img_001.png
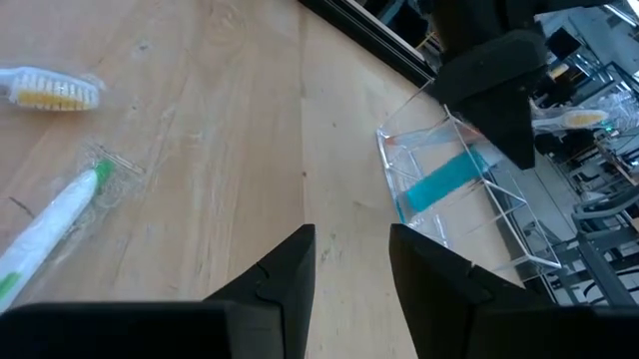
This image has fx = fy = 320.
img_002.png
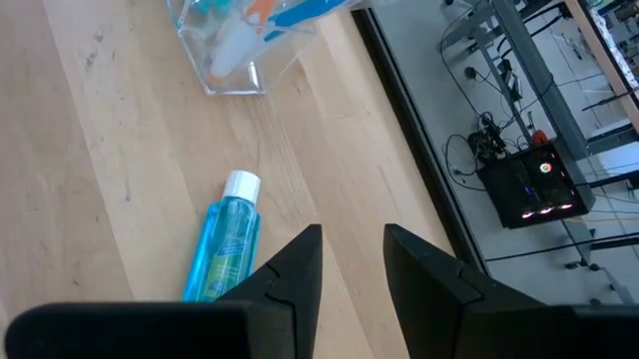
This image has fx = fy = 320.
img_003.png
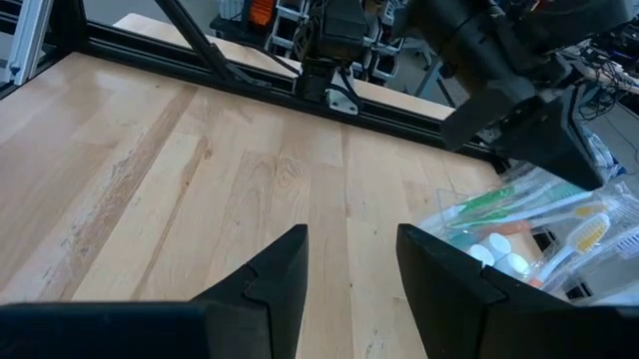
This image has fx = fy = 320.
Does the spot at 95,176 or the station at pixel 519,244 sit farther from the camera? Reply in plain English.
The station at pixel 519,244 is further away.
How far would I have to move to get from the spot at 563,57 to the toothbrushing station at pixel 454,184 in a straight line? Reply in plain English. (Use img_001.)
Straight line: 531.4 centimetres.
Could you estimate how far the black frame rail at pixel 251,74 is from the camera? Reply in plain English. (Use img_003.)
About 53.6 centimetres from the camera.
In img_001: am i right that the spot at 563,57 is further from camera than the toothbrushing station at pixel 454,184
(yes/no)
yes
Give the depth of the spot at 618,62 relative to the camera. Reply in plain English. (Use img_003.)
Maybe 231.2 centimetres.
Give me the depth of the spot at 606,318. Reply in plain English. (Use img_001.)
Looks like 3.4 centimetres.
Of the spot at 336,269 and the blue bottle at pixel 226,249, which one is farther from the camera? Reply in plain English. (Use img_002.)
The spot at 336,269 is further away.
